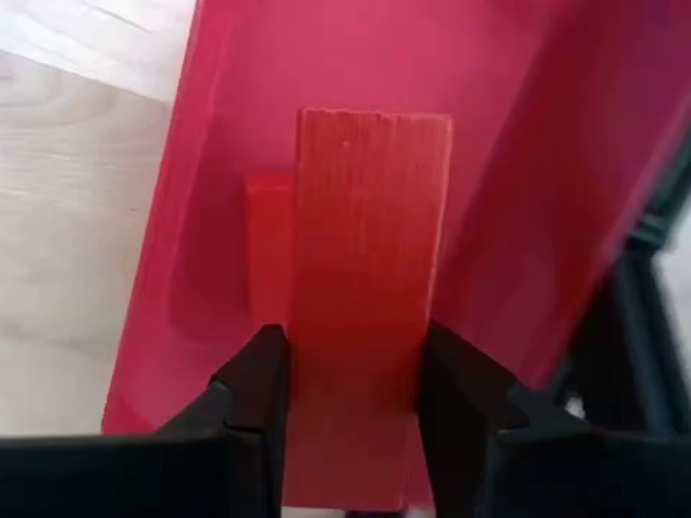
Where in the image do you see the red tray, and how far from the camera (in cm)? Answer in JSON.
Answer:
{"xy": [215, 173], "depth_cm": 16.4}

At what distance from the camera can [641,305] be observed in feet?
0.455

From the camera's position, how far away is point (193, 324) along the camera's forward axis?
0.179 meters

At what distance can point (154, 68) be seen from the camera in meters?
0.149

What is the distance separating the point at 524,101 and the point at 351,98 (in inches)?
2.60

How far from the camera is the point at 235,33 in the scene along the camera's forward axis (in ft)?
0.495

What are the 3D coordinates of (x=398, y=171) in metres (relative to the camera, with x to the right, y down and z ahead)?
(0.009, -0.015, 0.083)

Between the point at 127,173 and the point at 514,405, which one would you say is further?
the point at 127,173

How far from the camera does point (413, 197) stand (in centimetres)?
8.5

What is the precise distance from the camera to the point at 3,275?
0.522 feet

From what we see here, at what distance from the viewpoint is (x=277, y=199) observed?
14.6cm

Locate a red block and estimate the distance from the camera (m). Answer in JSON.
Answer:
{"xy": [364, 245], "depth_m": 0.086}

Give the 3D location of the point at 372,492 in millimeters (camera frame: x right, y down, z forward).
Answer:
(6, 51, 100)

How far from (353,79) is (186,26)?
59mm

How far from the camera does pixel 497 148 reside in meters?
0.184

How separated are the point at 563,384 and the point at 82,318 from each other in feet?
0.567

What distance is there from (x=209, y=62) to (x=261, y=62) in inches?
0.68

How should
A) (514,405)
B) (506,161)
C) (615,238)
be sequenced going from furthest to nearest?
(506,161) → (615,238) → (514,405)

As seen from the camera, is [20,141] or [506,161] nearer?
[20,141]
